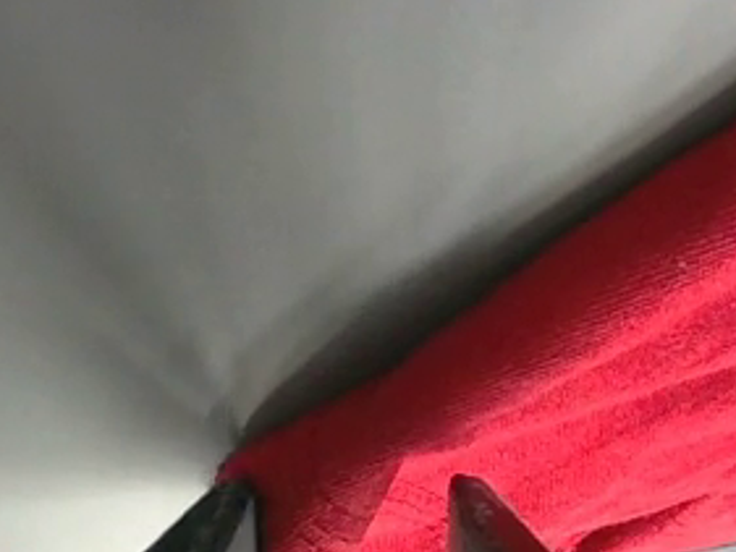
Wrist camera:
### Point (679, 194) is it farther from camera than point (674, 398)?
no

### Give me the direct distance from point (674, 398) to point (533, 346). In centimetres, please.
4.7 cm

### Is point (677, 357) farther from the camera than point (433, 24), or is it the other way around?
point (677, 357)

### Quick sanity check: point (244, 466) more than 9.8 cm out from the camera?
yes

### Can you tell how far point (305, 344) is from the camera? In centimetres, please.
13.0 cm

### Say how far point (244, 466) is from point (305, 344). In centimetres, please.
2.4 cm

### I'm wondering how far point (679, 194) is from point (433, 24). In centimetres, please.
4.1 cm

